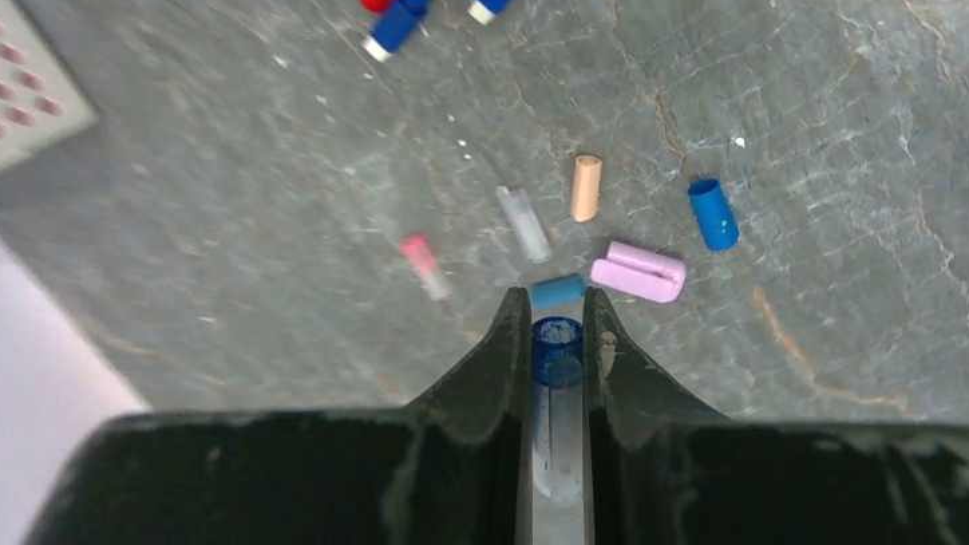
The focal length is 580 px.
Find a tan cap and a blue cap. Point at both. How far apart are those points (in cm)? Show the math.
Tan cap: pixel (589, 164), depth ≈ 26.9 cm
Blue cap: pixel (707, 197), depth ≈ 25.5 cm
Offset across the image ≈ 5.4 cm
Depth offset = 26.9 - 25.5 = 1.4 cm
Total distance = √(offset across the image² + depth offset²) = √(5.4² + 1.4²) = 5.6 cm
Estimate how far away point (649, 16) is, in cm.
23.4
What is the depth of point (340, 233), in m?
0.341
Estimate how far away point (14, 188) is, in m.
0.395
